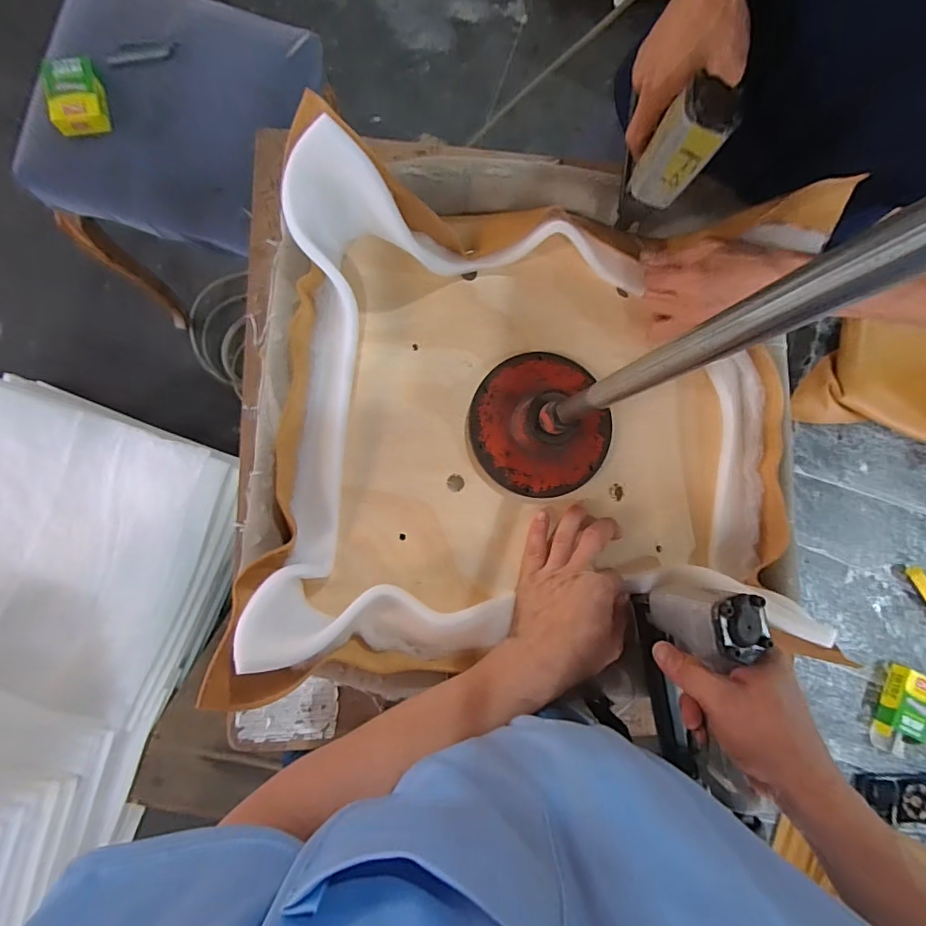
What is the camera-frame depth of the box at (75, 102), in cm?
81.0
